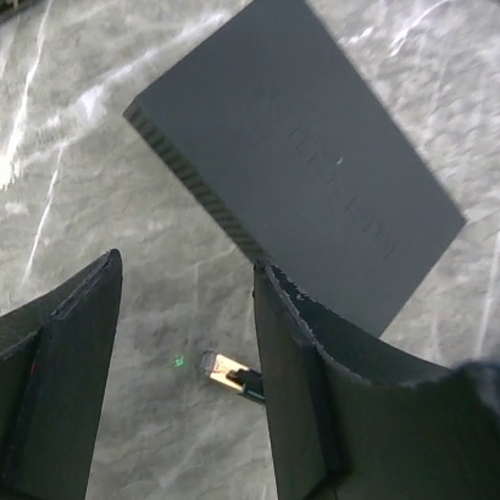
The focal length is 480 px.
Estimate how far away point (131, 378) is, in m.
0.21
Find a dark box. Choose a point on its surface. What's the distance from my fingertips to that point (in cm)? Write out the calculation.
Where the fingertips would meet: at (186, 267), depth ≈ 14.9 cm
Dark box: at (265, 121), depth ≈ 21.2 cm
Forward = object depth - fingertip depth = 21.2 - 14.9 = 6.3 cm
Right of the fingertips ≈ 3.2 cm
Down from the fingertips ≈ -5.7 cm
Total distance = √(forward² + right² + down²) = √(6.3² + 3.2² + (-5.7)²) = 9.1 cm
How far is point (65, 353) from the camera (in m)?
0.09
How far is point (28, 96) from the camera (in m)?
0.20
